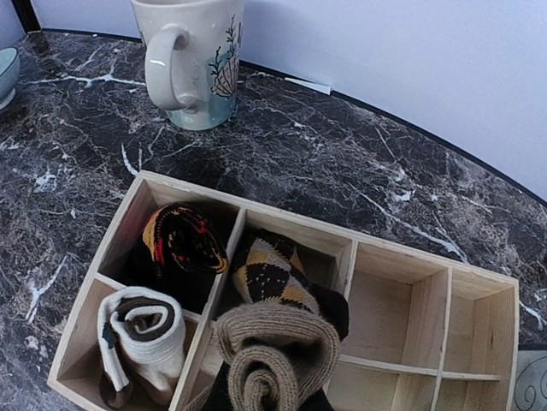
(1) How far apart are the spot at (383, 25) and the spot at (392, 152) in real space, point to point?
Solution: 5.5 in
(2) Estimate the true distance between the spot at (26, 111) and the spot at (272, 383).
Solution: 16.8 in
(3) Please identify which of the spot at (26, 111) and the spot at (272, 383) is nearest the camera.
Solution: The spot at (272, 383)
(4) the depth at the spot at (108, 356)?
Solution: 4.7 in
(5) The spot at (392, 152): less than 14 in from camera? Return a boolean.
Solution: True
